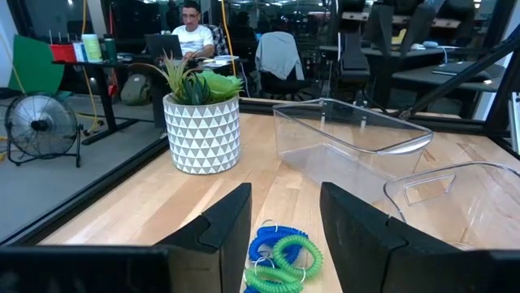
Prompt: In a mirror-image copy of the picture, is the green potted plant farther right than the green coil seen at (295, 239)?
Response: yes

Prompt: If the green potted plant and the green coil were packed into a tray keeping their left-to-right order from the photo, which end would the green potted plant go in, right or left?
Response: left

